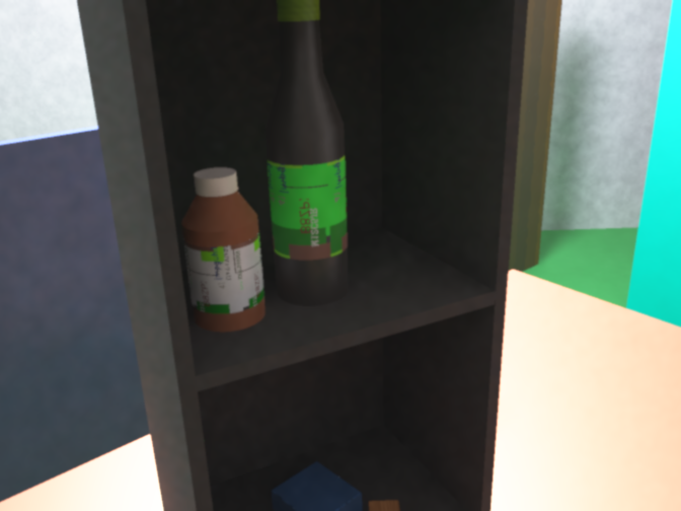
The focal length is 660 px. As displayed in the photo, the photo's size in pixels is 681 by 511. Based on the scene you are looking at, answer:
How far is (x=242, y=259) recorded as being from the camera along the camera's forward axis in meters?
0.477

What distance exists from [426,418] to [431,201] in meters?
0.236

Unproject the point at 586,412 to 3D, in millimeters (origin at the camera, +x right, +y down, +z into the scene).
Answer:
(301, 192, 817)

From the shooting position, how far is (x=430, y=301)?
529 mm

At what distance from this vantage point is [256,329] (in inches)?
19.51

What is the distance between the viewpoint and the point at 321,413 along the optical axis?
0.735m

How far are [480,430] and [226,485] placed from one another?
10.93 inches

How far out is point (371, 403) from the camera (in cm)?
76.5

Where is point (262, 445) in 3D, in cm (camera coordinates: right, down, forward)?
(-8.3, 20.5, 71.1)

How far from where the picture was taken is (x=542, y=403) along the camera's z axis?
2.747ft

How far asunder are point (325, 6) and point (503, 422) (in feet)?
1.701

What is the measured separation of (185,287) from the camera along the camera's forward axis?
22.36 inches

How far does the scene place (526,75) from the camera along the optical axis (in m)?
2.732

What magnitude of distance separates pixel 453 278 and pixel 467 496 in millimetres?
231

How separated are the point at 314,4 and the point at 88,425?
78.8 cm

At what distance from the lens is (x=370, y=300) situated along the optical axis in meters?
0.534

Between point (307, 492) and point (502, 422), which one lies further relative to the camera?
point (502, 422)

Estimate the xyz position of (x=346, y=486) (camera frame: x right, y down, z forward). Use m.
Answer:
(0.006, 0.228, 0.656)

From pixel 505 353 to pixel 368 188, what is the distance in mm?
407
